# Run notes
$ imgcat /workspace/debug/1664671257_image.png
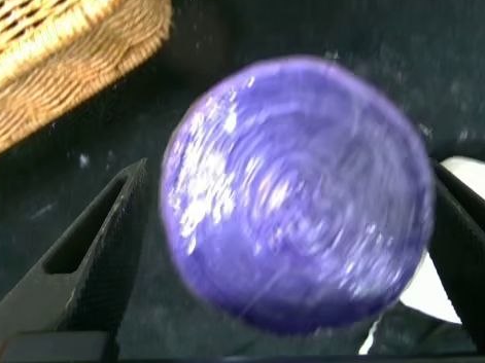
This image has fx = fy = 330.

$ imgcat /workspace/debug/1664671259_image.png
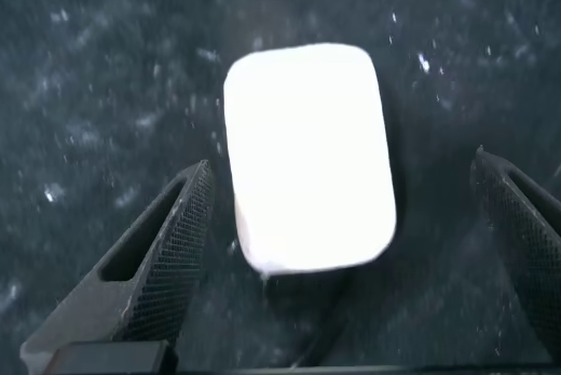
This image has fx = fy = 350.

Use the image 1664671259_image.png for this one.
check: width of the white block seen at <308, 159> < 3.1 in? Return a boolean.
True
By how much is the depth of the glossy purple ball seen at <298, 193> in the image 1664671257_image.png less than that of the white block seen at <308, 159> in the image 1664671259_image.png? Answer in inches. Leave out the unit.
2.5
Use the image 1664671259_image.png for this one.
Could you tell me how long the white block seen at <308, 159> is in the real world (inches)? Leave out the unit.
3.5
